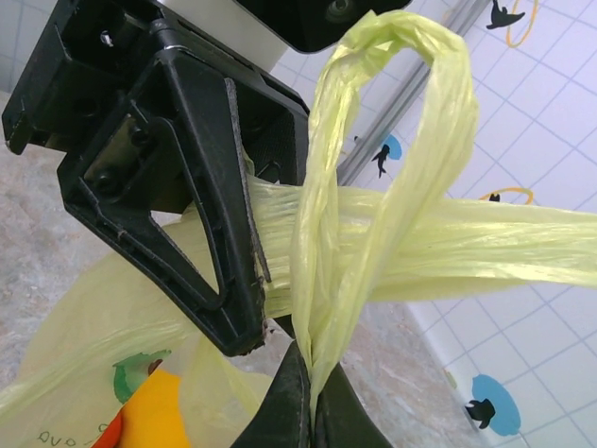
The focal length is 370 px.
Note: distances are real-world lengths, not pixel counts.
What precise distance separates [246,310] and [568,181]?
2.026ft

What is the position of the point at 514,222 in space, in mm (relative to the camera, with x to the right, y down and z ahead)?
(59, 0, 99)

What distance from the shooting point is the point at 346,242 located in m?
0.100

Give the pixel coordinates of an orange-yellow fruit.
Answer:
(151, 414)

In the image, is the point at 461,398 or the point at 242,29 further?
the point at 461,398

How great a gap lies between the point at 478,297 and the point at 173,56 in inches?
25.33

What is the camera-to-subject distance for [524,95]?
2.019 ft

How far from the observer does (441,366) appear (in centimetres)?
63.3

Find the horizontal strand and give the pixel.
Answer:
[487, 248]

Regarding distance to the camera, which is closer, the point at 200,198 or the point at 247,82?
the point at 200,198

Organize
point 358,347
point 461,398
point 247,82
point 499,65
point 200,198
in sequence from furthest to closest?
point 499,65, point 461,398, point 358,347, point 247,82, point 200,198

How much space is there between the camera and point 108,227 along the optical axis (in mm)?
113

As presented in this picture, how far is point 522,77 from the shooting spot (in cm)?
62.2

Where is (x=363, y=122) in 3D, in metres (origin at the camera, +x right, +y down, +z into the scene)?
(0.149, -0.233, 0.848)

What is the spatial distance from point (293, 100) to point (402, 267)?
8.9 centimetres

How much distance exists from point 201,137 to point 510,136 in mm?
668

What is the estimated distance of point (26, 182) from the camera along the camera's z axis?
0.443m

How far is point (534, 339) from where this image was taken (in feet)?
1.765

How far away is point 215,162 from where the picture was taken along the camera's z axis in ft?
0.312
